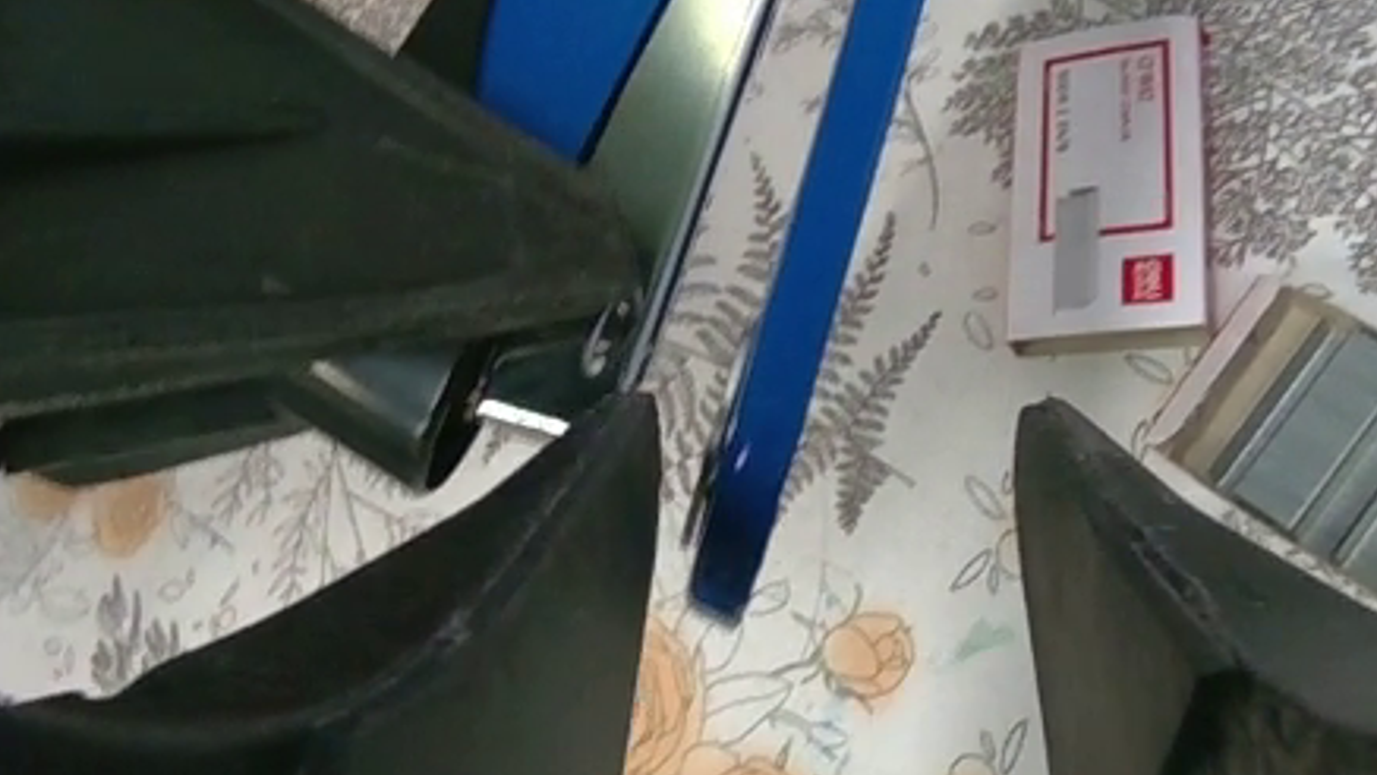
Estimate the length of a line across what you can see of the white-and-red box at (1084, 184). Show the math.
Actual size ≈ 3.8 cm
Endpoints: (1015, 186), (1204, 181)
Size in pixels = √((1204 − 1015)² + (186 − 181)²) = 189 px
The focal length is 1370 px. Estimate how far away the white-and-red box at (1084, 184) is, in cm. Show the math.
Distance = focal length × actual size ÷ size in pixels = 1370 × 3.8 ÷ 189 = 27.5 cm
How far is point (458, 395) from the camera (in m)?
0.16
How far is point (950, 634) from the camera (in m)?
0.26
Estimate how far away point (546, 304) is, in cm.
14.6
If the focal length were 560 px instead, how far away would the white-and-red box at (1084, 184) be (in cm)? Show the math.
Distance = focal length × actual size ÷ size in pixels = 560 × 3.8 ÷ 189 = 11.3 cm
